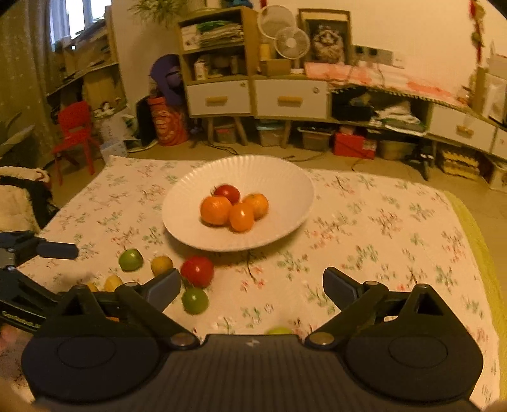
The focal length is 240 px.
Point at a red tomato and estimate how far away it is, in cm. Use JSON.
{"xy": [198, 268], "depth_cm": 24.3}
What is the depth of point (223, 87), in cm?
111.1
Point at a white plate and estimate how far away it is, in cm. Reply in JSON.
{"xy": [287, 188], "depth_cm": 34.4}
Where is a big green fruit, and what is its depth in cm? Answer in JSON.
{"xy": [131, 260], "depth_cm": 27.4}
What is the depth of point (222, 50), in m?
1.09
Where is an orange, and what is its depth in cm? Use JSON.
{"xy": [215, 208], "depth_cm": 29.9}
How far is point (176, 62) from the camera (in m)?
1.17
